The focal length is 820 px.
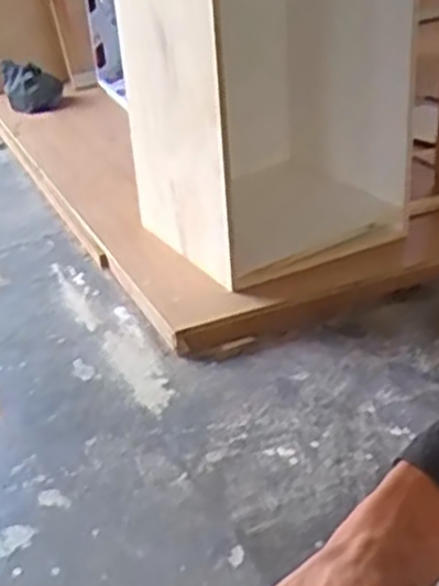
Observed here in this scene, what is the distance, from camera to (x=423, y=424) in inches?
59.80

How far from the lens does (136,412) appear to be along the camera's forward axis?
1592 mm

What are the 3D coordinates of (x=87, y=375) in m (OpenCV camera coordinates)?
(-0.278, 0.173, 1.714)

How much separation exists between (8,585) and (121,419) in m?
0.42

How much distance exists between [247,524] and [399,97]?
1067 mm

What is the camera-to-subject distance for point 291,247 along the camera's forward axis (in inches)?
72.96

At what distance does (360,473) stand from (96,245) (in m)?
1.02

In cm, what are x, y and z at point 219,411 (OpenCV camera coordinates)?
(-0.1, 22.8, 157.2)

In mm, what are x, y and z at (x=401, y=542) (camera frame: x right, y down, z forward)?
(75, 104, 340)

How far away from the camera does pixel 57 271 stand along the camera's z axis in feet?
7.13

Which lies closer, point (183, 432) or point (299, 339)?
point (183, 432)

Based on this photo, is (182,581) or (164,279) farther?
(164,279)

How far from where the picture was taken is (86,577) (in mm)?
1243

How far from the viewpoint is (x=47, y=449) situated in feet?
4.95

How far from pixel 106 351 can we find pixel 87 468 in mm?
379

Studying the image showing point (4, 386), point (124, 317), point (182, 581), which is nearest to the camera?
point (182, 581)

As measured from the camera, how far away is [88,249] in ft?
7.20

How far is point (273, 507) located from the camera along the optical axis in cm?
133.6

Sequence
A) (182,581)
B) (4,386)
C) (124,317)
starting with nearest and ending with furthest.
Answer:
(182,581) < (4,386) < (124,317)

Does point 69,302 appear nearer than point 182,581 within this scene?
No

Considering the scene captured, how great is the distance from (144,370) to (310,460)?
0.43 metres

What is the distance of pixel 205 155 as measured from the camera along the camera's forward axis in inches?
68.44

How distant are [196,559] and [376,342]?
0.69 m
